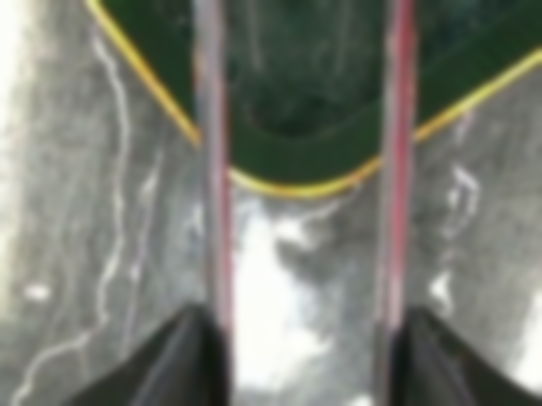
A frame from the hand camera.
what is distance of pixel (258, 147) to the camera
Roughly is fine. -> 0.22 m.
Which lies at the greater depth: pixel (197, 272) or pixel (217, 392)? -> Pixel (197, 272).
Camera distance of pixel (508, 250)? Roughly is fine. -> 0.24 m.
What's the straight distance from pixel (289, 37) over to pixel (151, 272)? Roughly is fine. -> 0.08 m.
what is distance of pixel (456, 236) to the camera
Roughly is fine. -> 0.24 m.
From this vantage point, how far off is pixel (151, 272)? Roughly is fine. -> 0.25 m.
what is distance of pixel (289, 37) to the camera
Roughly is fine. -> 0.22 m.
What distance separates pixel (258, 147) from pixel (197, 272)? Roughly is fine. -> 0.05 m.
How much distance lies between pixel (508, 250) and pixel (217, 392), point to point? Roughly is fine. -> 0.14 m.
